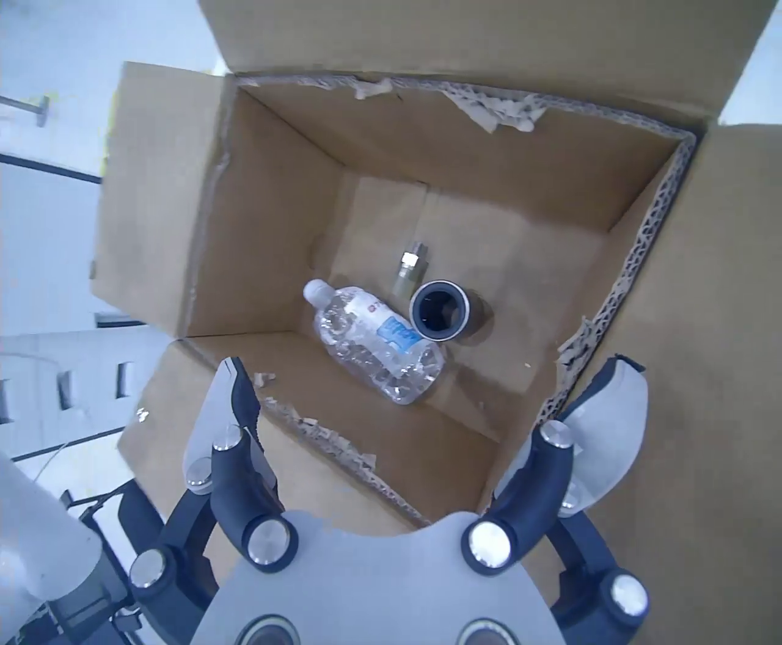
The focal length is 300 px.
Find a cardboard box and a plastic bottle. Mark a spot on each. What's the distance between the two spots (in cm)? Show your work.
Cardboard box: pixel (253, 184), depth ≈ 27.5 cm
Plastic bottle: pixel (365, 336), depth ≈ 31.8 cm
Difference across the image ≈ 18.0 cm
Depth difference = 31.8 - 27.5 = 4.3 cm
Straight-line distance = √(difference across the image² + depth difference²) = √(18.0² + 4.3²) = 18.5 cm
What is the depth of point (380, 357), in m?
0.311
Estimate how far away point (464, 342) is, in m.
0.311
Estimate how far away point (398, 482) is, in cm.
20.1
